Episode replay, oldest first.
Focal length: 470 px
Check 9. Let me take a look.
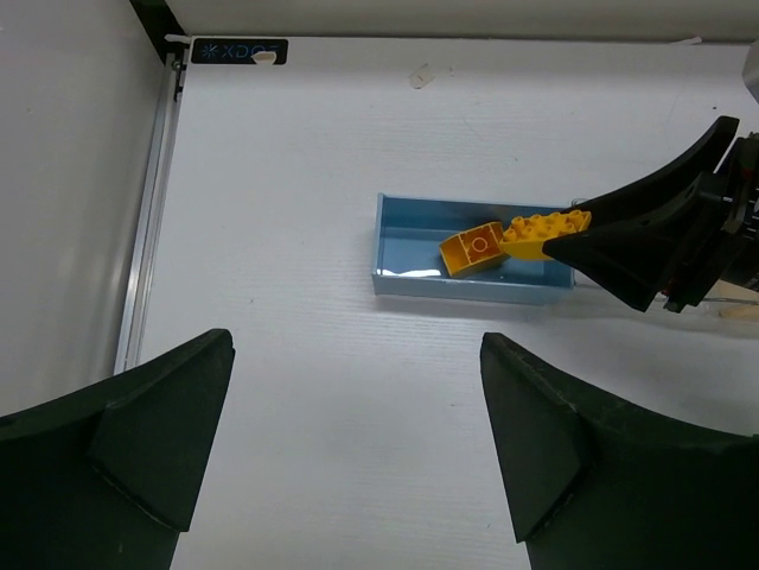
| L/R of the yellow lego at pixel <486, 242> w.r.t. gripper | right |
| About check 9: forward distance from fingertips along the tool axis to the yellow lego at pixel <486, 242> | 22.1 cm |
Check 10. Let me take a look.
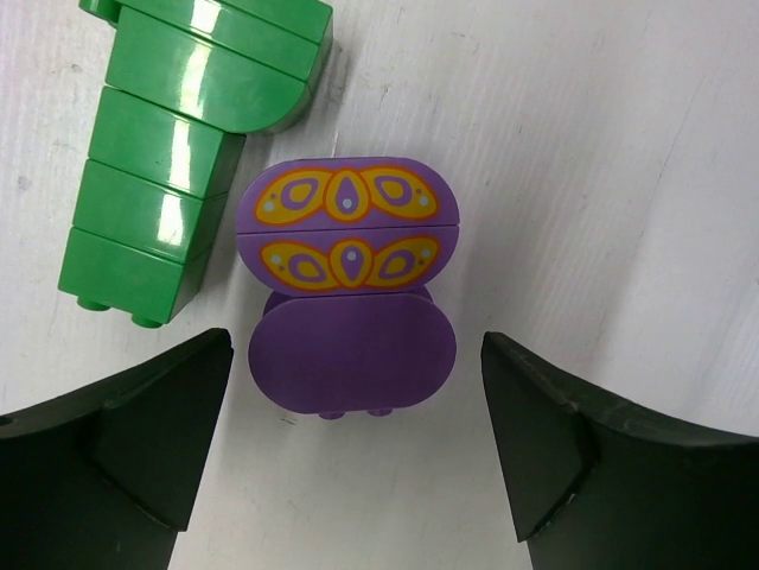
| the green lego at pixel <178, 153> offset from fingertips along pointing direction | 2.3 cm |
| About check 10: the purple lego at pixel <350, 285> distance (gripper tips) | 2.3 cm |
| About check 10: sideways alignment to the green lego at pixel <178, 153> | 4.6 cm left |
